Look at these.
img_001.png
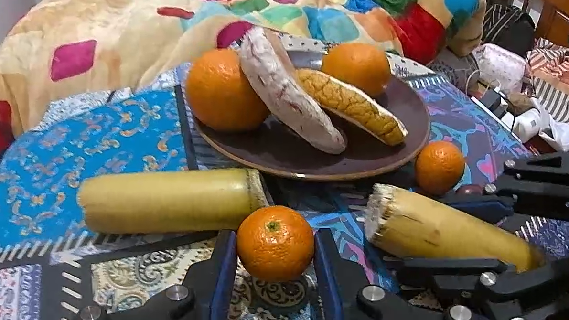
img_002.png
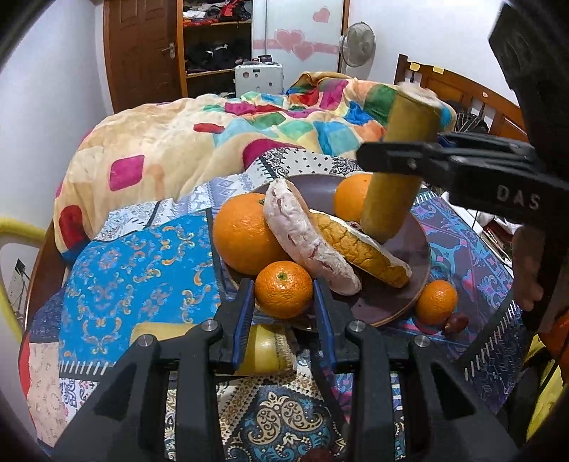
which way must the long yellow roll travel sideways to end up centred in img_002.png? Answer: left
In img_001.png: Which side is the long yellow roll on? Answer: left
